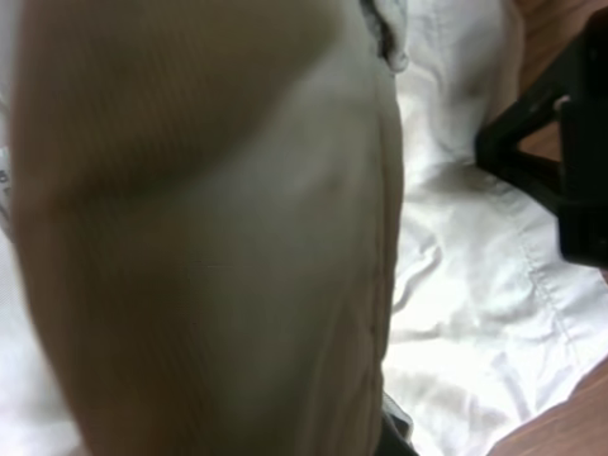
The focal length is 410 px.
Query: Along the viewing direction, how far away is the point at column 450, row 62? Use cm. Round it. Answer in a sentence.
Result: Relative to the camera, the point at column 450, row 62 sits at a depth of 20 centimetres.
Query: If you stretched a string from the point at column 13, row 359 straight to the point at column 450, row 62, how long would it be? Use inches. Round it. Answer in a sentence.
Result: Going straight from the point at column 13, row 359 to the point at column 450, row 62 covers 10 inches.
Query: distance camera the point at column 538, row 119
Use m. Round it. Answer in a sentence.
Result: From the viewpoint of this photo, the point at column 538, row 119 is 0.16 metres away.
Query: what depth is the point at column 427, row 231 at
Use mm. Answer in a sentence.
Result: From the lens, the point at column 427, row 231 is about 208 millimetres away.
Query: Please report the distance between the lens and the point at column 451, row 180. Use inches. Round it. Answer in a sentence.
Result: The point at column 451, row 180 lies at roughly 8 inches from the camera.
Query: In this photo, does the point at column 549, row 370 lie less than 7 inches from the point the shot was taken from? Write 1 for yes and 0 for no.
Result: 0
